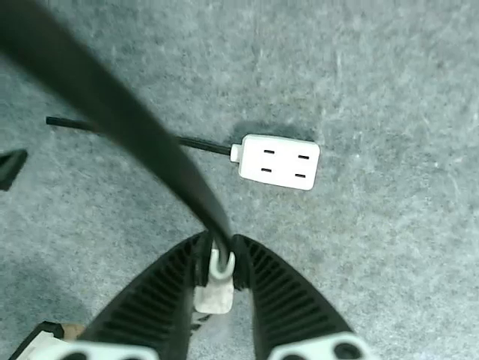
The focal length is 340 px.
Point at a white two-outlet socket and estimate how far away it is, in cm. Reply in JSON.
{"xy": [278, 160], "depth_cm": 21.2}
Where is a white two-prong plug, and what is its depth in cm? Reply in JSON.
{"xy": [215, 288], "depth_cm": 11.9}
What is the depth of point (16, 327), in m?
0.274
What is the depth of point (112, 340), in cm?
7.9
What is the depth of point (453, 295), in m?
0.247
